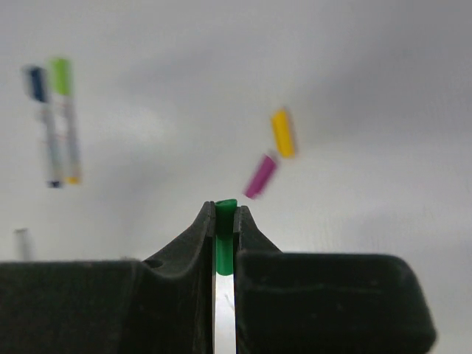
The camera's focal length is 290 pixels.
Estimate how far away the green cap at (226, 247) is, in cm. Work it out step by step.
True size ~ 3.6 cm
Edges: (226, 200), (226, 275)
Size in pixels = 275 - 200 = 75 px
Depth = focal length * true size / size in pixels = 290 * 3.6 / 75 = 13.9 cm
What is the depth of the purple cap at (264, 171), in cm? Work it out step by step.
True size ~ 4.5 cm
Edges: (250, 197), (274, 155)
Size in pixels = sqrt((274 - 250)**2 + (197 - 155)**2) = 48 px
Depth = focal length * true size / size in pixels = 290 * 4.5 / 48 = 27.2 cm
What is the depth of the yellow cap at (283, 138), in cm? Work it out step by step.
True size ~ 4.1 cm
Edges: (279, 111), (286, 157)
Size in pixels = sqrt((286 - 279)**2 + (157 - 111)**2) = 47 px
Depth = focal length * true size / size in pixels = 290 * 4.1 / 47 = 25.3 cm
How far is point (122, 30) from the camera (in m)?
0.301
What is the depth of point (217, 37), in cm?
27.4
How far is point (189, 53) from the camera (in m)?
0.283
